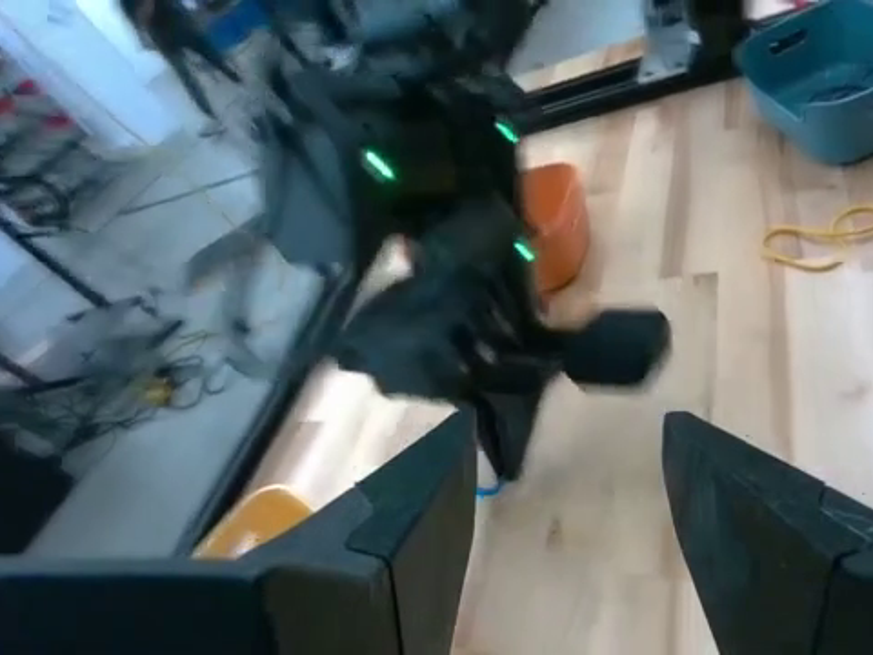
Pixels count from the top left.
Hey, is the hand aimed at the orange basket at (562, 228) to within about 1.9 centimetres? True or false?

false

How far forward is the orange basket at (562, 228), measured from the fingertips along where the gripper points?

approximately 34.7 centimetres

